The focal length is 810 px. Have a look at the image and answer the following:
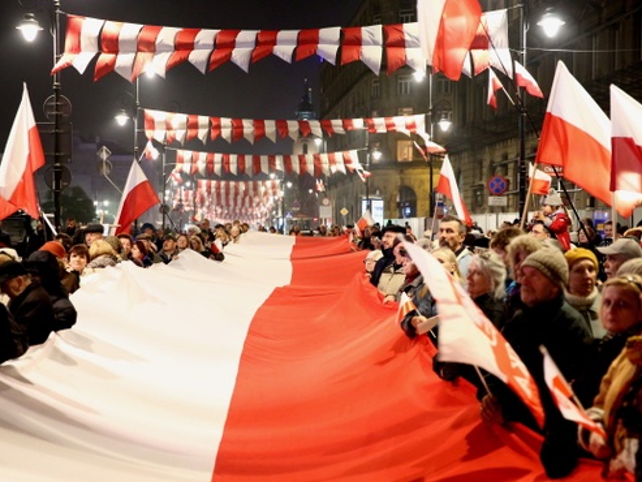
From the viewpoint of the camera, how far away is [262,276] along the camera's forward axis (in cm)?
2030

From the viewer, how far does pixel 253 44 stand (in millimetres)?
16585

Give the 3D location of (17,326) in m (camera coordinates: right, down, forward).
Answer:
(-2.22, 0.62, 5.92)

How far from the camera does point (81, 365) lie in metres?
6.95

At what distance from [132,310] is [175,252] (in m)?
7.87

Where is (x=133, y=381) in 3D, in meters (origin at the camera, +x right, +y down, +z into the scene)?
(-1.67, 1.25, 7.22)

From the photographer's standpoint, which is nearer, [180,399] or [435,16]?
[180,399]

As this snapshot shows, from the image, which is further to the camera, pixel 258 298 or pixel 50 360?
pixel 258 298

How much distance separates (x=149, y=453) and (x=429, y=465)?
203cm

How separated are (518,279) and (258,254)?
22.6 metres

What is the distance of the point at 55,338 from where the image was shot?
6996 millimetres

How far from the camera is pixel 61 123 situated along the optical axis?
1426cm

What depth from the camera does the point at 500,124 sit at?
5188 cm

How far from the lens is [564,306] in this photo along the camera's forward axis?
4.54 metres

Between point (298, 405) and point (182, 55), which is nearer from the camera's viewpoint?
point (298, 405)

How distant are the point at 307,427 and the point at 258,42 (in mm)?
11848

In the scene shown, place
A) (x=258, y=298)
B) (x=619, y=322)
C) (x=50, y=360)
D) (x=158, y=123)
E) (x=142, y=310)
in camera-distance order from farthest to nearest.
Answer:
(x=158, y=123) > (x=258, y=298) > (x=142, y=310) > (x=50, y=360) > (x=619, y=322)

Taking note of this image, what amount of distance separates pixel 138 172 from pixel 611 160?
9.48 m

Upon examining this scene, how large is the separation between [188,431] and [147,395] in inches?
32.6

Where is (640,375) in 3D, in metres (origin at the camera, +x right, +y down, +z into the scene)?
(1.34, 0.57, 3.38)

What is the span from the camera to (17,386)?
5.48m

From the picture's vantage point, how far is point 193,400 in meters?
7.29

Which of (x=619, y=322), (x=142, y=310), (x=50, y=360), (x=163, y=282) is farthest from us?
(x=163, y=282)
